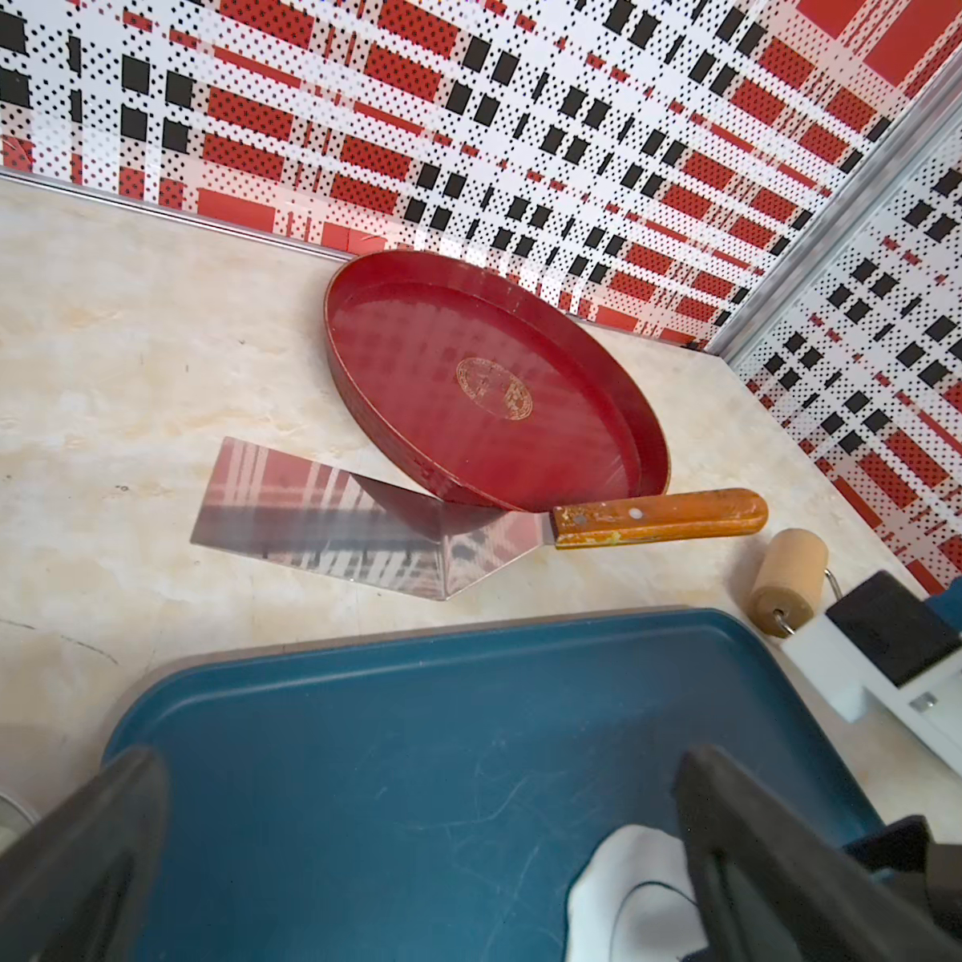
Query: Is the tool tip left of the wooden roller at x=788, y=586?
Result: yes
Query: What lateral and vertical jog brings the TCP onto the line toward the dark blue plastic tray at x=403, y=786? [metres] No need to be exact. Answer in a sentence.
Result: Depth aside, aligning with the dark blue plastic tray at x=403, y=786 needs a move of 0.00 m left and 0.11 m down.
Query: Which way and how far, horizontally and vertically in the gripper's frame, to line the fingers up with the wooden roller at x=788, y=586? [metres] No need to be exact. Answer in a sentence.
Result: Aligning the claw with the wooden roller at x=788, y=586 in the gripper's own frame takes 0.26 m right and 0.14 m down.
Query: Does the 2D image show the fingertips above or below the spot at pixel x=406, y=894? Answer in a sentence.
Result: The fingertips appear above the spot at pixel x=406, y=894 in the 2D image.
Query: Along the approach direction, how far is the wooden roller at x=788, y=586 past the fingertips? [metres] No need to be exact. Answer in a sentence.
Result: The remaining forward travel before the fingers are even with the wooden roller at x=788, y=586 is 0.23 m.
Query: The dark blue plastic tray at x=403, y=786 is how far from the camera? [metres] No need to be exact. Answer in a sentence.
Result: The dark blue plastic tray at x=403, y=786 appears at a camera distance of 0.22 m.
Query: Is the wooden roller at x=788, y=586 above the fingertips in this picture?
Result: Yes.
